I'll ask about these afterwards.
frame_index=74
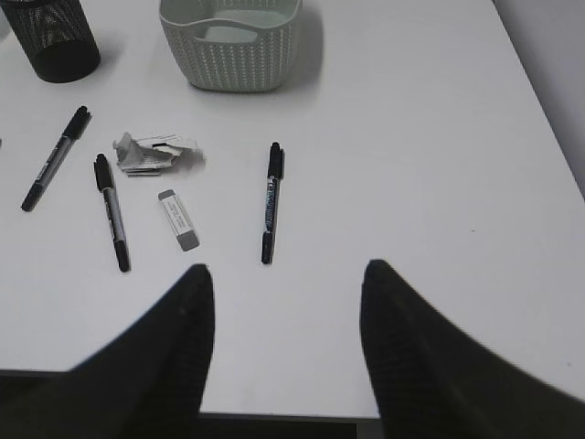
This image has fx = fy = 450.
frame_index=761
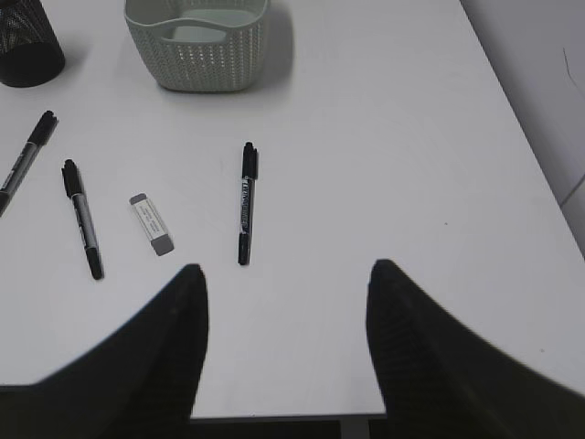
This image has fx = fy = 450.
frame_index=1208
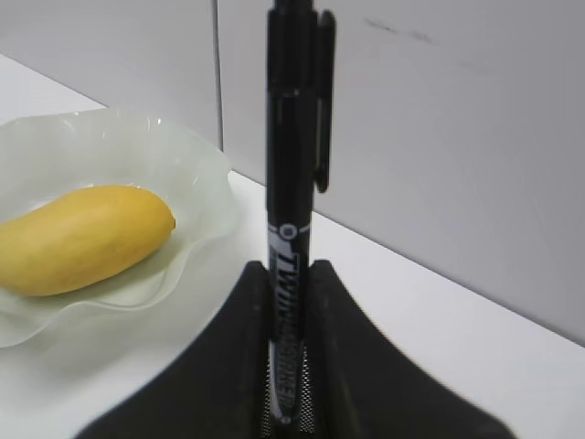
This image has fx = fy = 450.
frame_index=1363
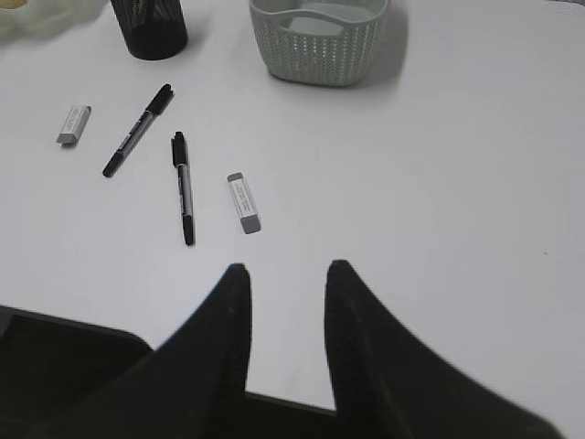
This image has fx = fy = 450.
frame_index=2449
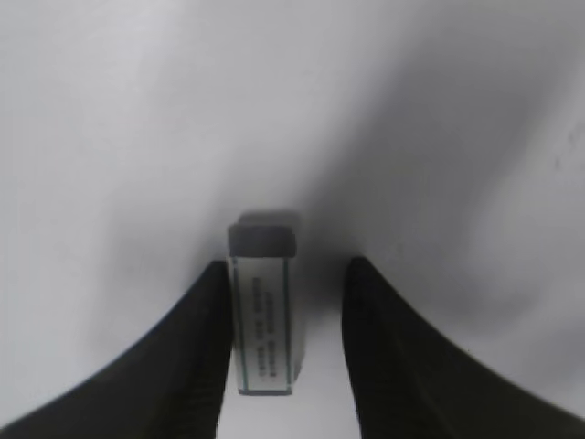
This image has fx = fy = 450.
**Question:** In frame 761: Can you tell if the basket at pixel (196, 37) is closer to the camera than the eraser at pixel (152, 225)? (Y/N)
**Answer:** N.

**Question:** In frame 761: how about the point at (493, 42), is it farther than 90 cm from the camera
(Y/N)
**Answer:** N.

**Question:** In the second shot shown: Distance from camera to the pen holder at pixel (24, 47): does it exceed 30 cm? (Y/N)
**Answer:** Y.

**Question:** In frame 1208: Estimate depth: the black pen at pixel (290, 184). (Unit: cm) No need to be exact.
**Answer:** Somewhere near 9 cm.

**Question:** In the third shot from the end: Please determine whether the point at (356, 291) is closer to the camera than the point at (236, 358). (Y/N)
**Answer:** N.

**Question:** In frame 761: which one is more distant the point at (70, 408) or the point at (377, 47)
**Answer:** I think the point at (377, 47).

